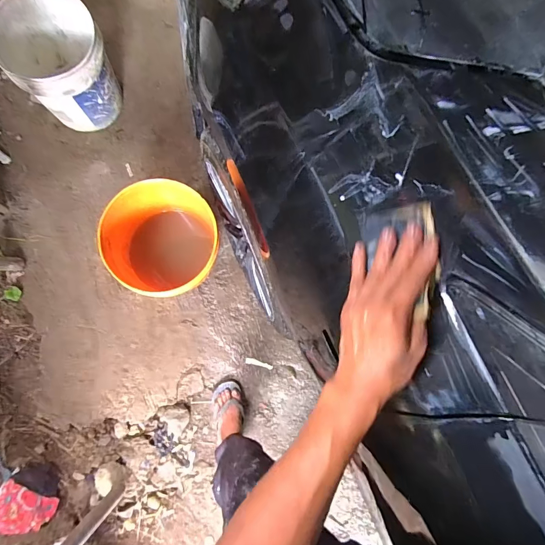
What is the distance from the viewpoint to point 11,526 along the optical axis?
1.08 metres

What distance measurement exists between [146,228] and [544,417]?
1.12 metres

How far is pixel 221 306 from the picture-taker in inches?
47.79

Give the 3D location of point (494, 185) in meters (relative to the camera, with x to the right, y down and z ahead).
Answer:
(0.177, -0.070, 0.293)

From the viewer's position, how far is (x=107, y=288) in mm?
1212

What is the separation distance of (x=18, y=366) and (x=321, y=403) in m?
1.22

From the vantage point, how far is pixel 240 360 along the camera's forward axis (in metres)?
1.22

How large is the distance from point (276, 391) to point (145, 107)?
113.8 centimetres

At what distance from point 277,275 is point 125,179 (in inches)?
39.12

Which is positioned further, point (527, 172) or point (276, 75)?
point (276, 75)

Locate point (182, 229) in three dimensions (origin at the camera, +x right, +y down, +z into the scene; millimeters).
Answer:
(-318, -150, 1246)

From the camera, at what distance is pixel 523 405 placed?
303mm

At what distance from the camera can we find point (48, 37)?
113.3cm

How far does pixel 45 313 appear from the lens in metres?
1.16

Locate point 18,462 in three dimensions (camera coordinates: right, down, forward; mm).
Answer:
(-803, 598, 1103)

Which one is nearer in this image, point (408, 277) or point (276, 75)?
point (408, 277)

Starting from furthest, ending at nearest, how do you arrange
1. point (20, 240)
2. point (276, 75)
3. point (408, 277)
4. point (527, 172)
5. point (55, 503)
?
point (20, 240)
point (55, 503)
point (276, 75)
point (408, 277)
point (527, 172)

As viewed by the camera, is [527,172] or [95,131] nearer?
[527,172]

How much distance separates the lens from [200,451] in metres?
1.23

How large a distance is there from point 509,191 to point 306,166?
215 millimetres

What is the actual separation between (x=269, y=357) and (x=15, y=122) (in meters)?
1.27

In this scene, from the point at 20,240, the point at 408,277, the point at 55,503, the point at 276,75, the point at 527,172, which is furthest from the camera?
the point at 20,240

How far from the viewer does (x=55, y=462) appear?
3.699 ft
